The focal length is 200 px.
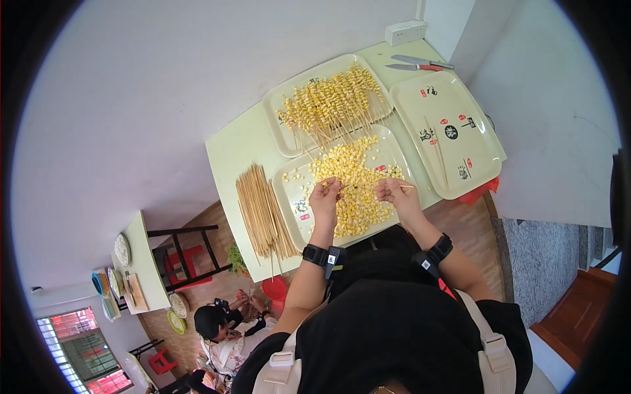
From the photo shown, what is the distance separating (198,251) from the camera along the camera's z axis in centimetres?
156.6

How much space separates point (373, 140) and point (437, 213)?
2.834 ft

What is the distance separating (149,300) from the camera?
2.680ft

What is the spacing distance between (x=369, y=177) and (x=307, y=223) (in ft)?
0.728

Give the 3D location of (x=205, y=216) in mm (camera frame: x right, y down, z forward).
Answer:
(-913, 131, 1431)

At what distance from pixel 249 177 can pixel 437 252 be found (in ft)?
1.886

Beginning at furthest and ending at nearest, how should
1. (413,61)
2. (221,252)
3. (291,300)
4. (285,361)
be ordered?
(221,252), (413,61), (291,300), (285,361)

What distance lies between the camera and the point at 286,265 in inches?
24.01

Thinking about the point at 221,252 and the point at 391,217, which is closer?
the point at 391,217

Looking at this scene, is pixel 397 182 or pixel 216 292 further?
pixel 216 292

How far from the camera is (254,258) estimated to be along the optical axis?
0.633 m

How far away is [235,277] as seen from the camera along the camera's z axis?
1.430m

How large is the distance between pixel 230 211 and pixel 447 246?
2.131 feet

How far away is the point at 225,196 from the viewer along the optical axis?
0.668m

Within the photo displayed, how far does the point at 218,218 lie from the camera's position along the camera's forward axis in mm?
1492

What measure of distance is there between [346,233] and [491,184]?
2.835ft

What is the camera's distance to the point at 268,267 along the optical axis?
2.036 ft

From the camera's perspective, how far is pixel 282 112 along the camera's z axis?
0.613 metres

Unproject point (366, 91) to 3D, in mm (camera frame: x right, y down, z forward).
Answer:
(145, -337, 550)

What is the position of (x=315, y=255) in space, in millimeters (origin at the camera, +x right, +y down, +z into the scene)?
(-10, 112, 402)

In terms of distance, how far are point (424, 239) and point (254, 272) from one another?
536 millimetres

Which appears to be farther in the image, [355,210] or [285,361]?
[355,210]

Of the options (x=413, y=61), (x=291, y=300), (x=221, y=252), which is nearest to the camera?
(x=291, y=300)
